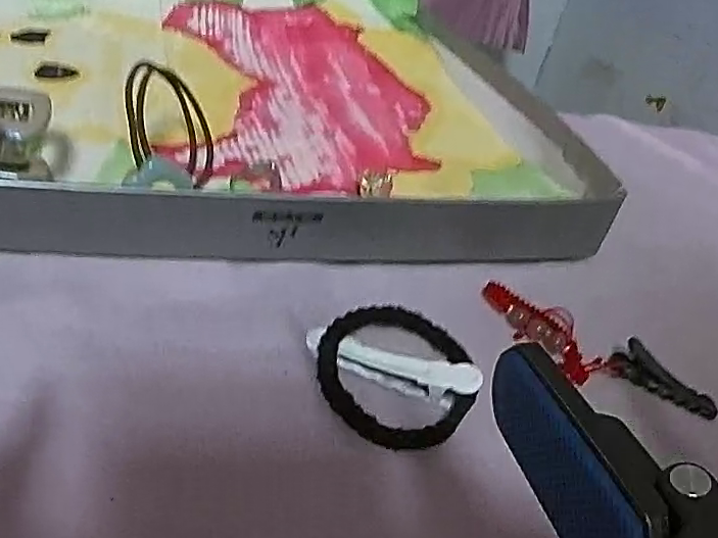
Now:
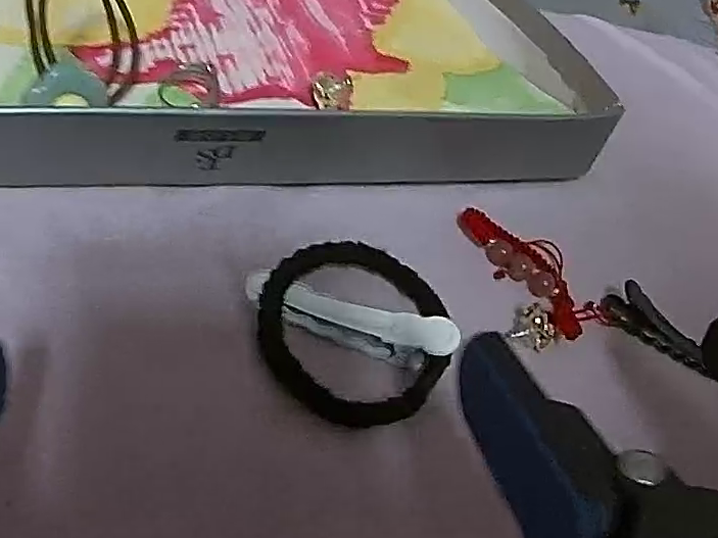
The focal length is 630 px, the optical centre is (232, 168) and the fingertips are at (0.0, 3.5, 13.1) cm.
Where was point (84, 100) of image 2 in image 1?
[174, 185]
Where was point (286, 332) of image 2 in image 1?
[340, 375]
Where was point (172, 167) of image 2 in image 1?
[246, 244]
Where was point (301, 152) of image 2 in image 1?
[351, 233]
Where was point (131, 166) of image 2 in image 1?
[212, 242]
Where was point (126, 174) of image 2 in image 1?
[207, 248]
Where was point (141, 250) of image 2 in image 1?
[218, 310]
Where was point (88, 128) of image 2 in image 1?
[178, 208]
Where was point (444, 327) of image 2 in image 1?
[470, 371]
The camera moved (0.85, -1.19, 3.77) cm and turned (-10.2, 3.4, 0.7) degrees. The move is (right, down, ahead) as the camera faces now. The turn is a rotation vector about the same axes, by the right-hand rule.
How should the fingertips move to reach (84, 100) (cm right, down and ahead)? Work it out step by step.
In image 1: (174, 185)
Lens distortion: small
Without the rotation = (174, 185) rotated by (10.2, -3.4, -0.7) degrees = (135, 73)
Parallax in x = 135 - 84 = 51 px
Pixels from centre = 135 - 232 = -97 px
Depth = (focal length * move right - pixels from centre * move ahead) / parallax = (630 * 0.85 - (-97) * 3.77) / 51 = (535.5 - (-365.69)) / 51 = 901.19 / 51 = 17.7 cm
Right of the camera ≈ -4.3 cm
Down from the camera ≈ -2.0 cm
From the fingertips = (right, down, depth) - fingertips = (-4.3, -2.0, 17.7) - (0.0, 3.5, 13.1) = (-4.3, -5.5, 4.6) cm
Between the fingers? no
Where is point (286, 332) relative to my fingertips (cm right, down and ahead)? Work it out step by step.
In image 1: (340, 375)
Lens distortion: too large to triangulate
Depth ≈ 15.3 cm
Right of the camera = (x - centre x) * depth / focal length = (286 - 232) * 15.3 / 630 = 1.3 cm
Down from the camera = (y - centre y) * depth / focal length = (332 - 168) * 15.3 / 630 = 4.0 cm
From the fingertips = (right, down, depth) - fingertips = (1.3, 4.0, 15.3) - (0.0, 3.5, 13.1) = (1.3, 0.5, 2.2) cm
Between the fingers? no
